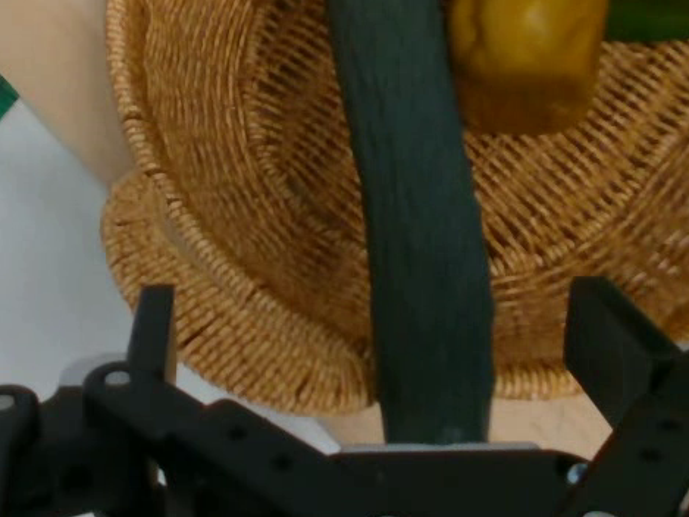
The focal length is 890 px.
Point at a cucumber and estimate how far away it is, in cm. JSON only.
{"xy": [406, 175], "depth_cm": 27.1}
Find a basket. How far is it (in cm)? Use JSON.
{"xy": [238, 147], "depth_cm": 37.0}
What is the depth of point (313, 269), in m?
0.35
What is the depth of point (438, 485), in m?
0.11
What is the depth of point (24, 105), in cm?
41.0
